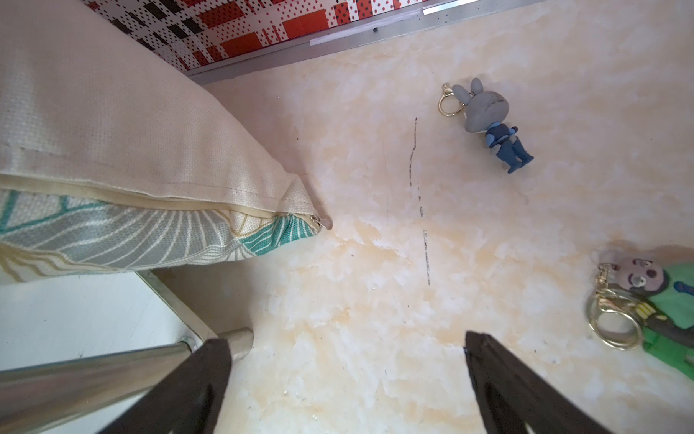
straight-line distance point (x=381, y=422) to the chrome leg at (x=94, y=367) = 191 mm.
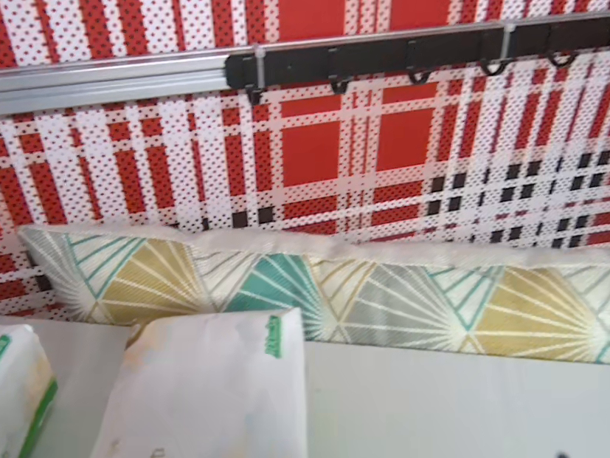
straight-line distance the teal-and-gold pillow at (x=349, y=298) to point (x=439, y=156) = 339 mm.
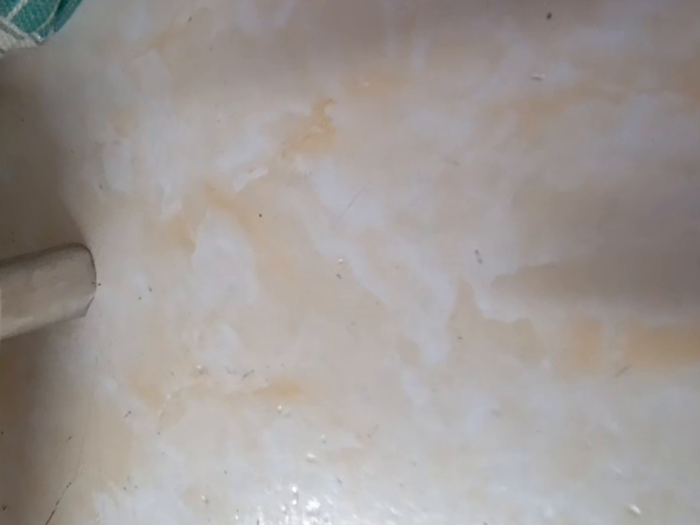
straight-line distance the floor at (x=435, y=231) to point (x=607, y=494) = 70 mm.
